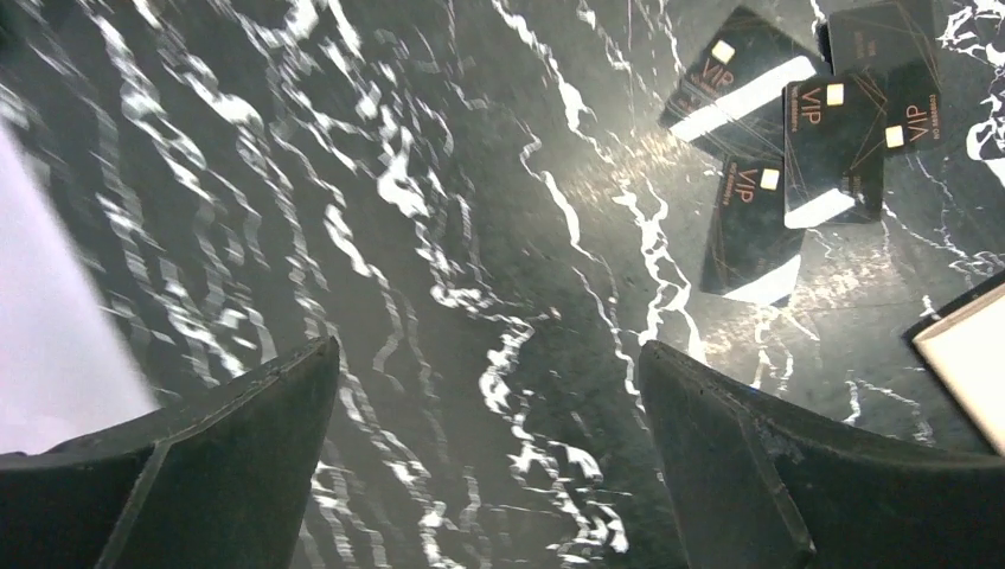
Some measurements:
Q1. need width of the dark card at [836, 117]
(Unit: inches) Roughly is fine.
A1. It's about 2 in across.

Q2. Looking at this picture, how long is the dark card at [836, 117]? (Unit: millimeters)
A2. Estimated 85 mm.

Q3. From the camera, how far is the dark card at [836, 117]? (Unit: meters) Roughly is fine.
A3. 0.30 m, roughly.

